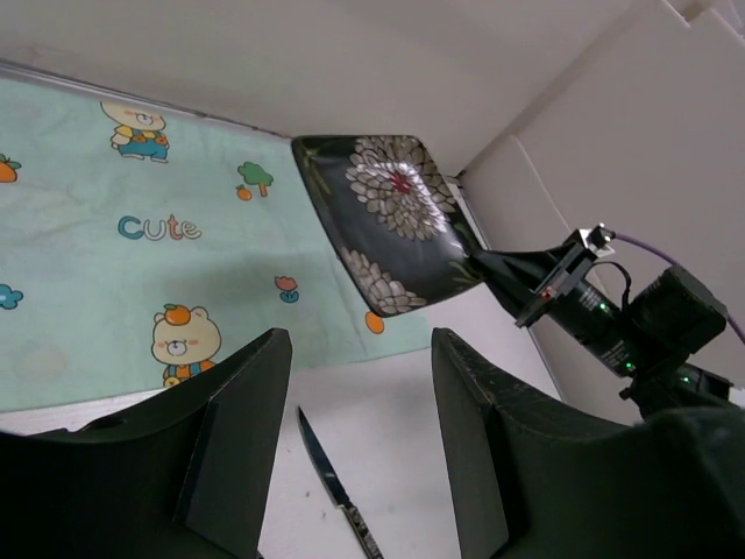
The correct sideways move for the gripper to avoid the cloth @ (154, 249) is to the right.
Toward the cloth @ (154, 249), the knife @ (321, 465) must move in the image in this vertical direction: up.
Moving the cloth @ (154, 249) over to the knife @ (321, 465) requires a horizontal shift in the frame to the right.
